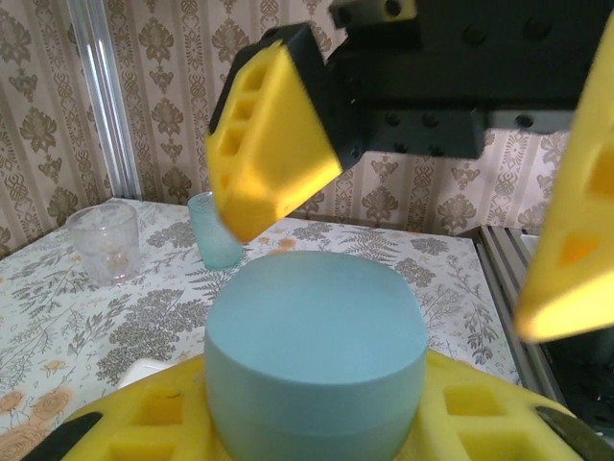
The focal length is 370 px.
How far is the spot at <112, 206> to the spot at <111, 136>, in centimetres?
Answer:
It comes to 29.0 centimetres.
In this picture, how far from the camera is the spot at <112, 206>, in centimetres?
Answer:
It's about 52.4 centimetres away.
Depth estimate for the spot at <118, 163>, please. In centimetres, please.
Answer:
It's 76.8 centimetres away.
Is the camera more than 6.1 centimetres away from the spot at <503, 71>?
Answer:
Yep
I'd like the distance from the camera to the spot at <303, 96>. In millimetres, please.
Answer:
Depth: 133 millimetres.
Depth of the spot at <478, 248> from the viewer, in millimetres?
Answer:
Looks like 630 millimetres.
